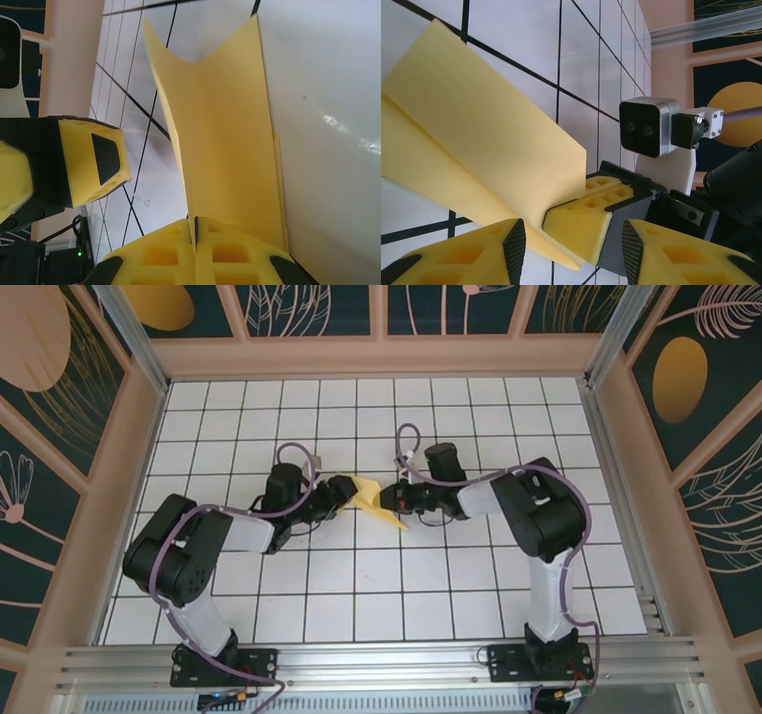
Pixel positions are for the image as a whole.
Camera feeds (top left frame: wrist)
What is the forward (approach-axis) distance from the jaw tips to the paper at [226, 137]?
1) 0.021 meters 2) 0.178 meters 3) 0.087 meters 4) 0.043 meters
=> 4
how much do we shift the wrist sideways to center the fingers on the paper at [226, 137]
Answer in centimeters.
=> 1.6 centimeters to the right
